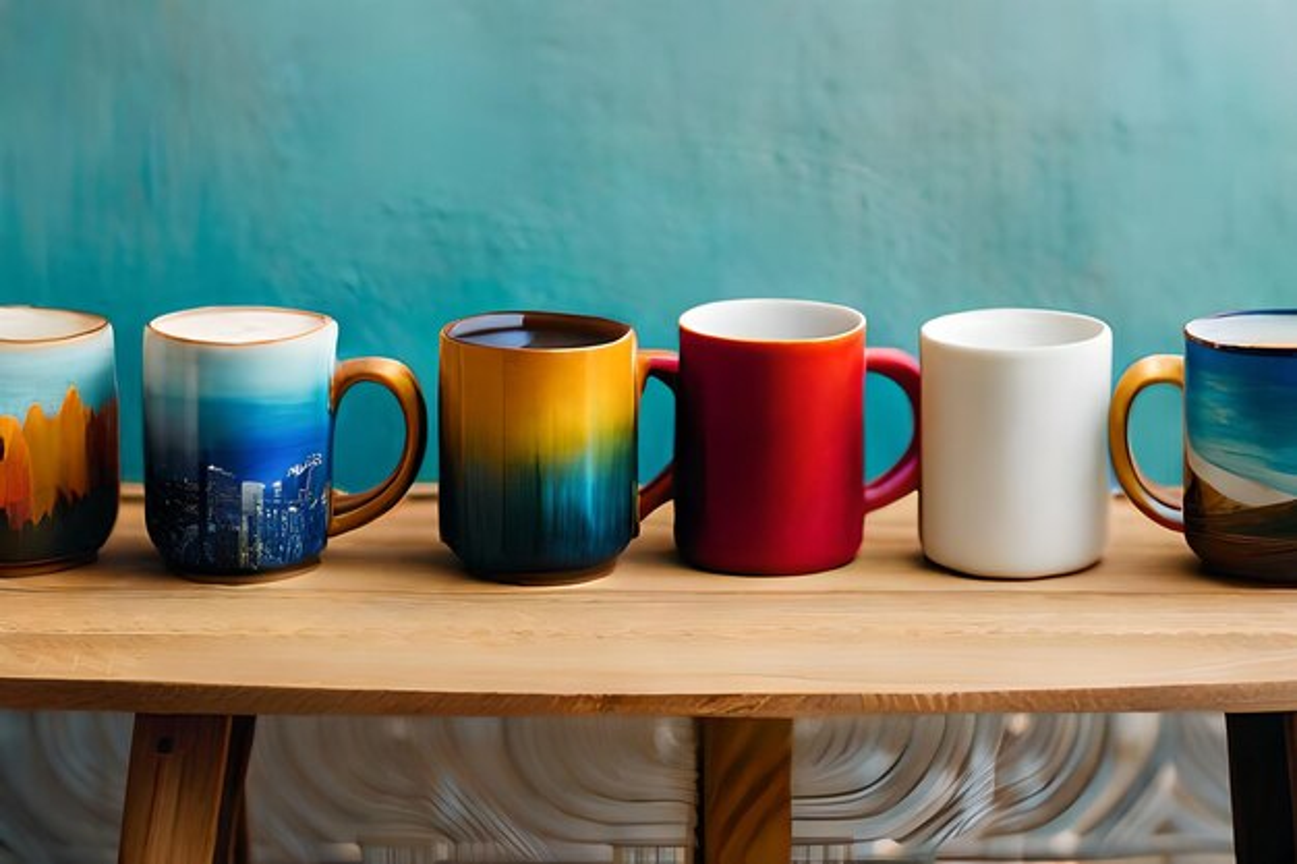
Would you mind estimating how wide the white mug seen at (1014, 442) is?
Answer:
2.8 inches
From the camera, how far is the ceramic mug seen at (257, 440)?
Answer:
38.9 inches
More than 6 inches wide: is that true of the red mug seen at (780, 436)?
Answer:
no
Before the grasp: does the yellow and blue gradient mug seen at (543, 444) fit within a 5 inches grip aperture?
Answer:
yes
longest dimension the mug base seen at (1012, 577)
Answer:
2.7 inches
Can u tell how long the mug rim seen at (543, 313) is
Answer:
2.9 inches
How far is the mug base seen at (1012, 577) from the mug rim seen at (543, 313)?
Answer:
8.4 inches
